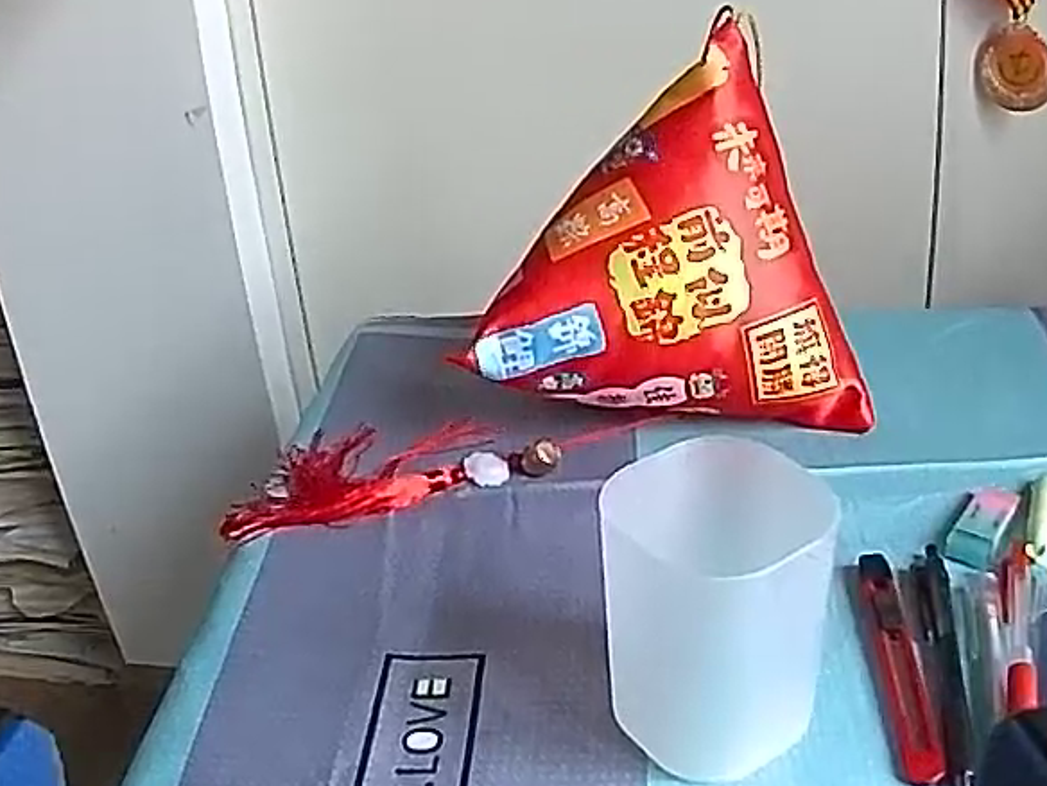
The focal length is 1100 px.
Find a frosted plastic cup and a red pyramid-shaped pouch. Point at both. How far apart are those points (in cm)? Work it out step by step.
Frosted plastic cup: at (719, 609), depth ≈ 32.1 cm
Red pyramid-shaped pouch: at (683, 264), depth ≈ 49.3 cm
Gap in the image plane ≈ 12.4 cm
Depth gap = 49.3 - 32.1 = 17.2 cm
Total distance = √(gap in the image plane² + depth gap²) = √(12.4² + 17.2²) = 21.2 cm
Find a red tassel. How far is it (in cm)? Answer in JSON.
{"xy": [334, 483], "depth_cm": 52.1}
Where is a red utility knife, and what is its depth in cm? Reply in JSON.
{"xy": [899, 668], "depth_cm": 38.8}
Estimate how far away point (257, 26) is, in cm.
78.7
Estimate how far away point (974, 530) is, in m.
0.446
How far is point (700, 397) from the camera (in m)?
0.528
